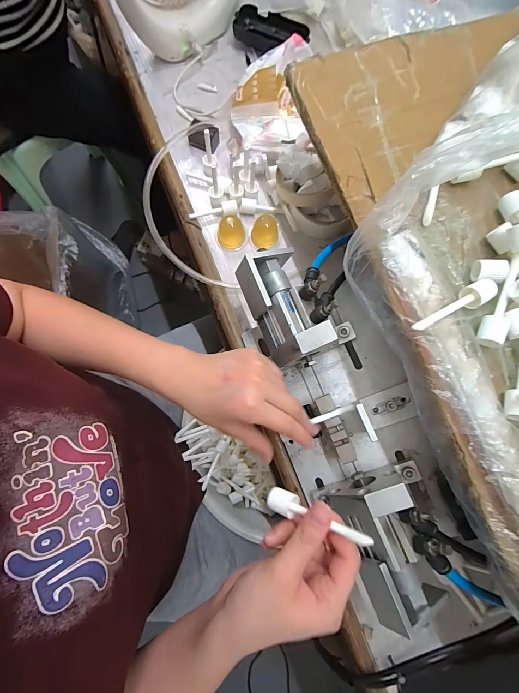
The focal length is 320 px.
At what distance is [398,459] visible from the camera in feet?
1.100

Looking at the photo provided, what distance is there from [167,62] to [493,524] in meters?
0.691

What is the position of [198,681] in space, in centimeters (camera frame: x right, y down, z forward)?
(-4.3, 23.7, 21.7)

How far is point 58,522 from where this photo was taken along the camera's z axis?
209 millimetres

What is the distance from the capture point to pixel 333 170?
1.008 ft

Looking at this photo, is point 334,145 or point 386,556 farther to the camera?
point 334,145

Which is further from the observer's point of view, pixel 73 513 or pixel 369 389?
pixel 369 389

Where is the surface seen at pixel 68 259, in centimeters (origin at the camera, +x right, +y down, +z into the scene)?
(-41.9, -18.7, 70.8)

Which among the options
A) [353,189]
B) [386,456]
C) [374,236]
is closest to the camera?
[374,236]

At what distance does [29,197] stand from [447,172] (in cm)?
109.8

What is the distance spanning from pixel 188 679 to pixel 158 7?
74.1cm

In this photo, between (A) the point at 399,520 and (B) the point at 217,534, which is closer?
(A) the point at 399,520

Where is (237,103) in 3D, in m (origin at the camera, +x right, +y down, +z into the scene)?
(-0.030, -0.329, 0.454)

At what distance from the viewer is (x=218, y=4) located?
0.483 metres

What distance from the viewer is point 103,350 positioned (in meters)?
0.298

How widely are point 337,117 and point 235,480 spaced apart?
541 mm

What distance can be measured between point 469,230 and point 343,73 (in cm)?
20.2

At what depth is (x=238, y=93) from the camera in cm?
45.4

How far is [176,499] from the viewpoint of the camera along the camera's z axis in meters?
0.360

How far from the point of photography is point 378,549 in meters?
0.284

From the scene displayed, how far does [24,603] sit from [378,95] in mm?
491

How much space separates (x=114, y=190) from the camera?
55.77 inches

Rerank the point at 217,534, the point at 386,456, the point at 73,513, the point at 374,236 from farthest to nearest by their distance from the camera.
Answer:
1. the point at 217,534
2. the point at 386,456
3. the point at 374,236
4. the point at 73,513
